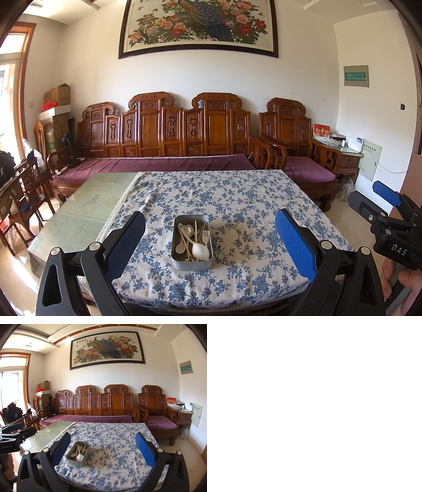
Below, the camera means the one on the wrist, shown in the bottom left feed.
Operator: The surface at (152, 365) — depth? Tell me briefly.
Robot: 1.32 m.
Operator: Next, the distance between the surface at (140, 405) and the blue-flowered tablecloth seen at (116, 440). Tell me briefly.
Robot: Close to 1.15 m.
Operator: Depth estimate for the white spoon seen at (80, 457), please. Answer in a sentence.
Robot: It's roughly 0.44 m from the lens.
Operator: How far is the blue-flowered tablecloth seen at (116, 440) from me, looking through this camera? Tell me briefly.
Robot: Close to 0.66 m.
